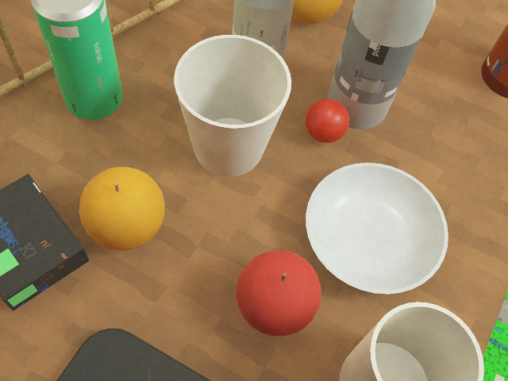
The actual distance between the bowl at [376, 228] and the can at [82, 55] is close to 0.282 metres.
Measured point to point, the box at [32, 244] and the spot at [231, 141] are 0.173 metres apart.
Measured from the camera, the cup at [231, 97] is 0.542 metres away.
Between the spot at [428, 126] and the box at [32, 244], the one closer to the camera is the box at [32, 244].
